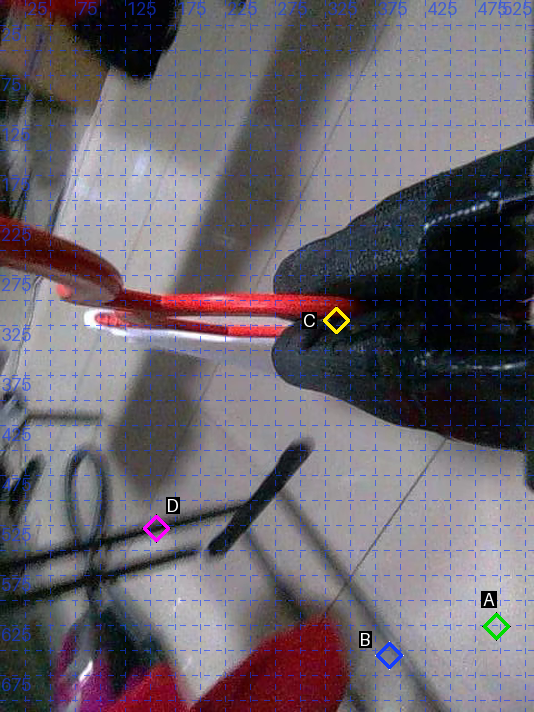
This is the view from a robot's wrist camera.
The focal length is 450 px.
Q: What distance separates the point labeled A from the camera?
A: 71.9 cm.
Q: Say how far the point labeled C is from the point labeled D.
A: 91.4 cm.
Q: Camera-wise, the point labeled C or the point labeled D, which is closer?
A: The point labeled C.
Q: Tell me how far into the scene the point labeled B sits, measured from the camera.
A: 81.0 cm.
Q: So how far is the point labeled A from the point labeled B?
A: 20.3 cm.
